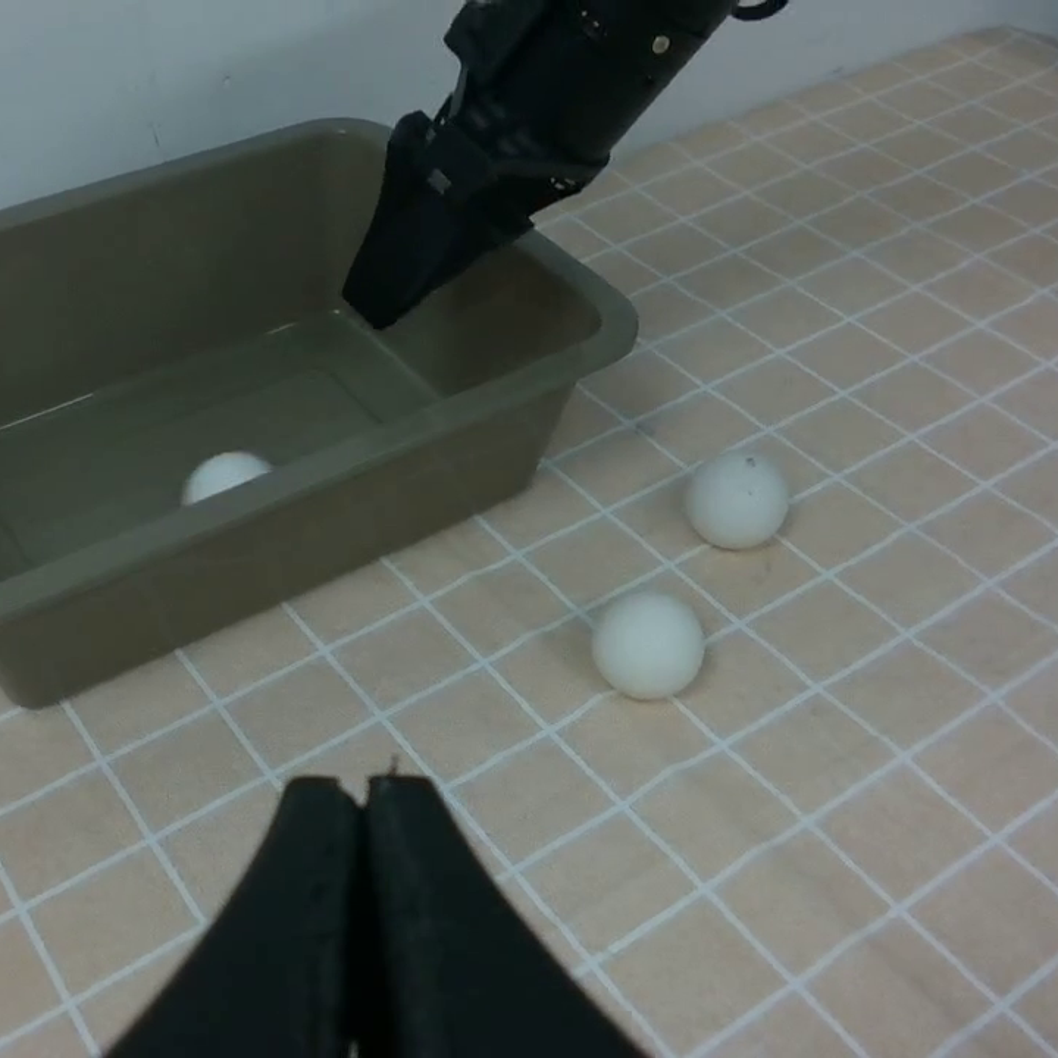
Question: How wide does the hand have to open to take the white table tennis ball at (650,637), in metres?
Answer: 0.040

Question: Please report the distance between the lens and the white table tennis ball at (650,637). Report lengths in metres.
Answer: 0.484

